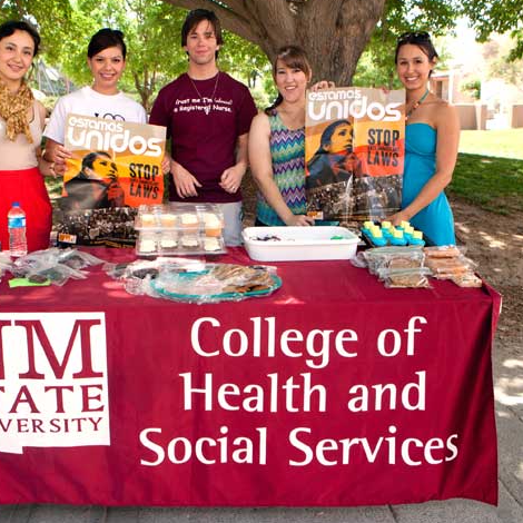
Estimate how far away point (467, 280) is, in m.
2.580
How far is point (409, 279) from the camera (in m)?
2.555
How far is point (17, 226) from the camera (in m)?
3.059
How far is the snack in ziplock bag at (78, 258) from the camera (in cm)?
294.4
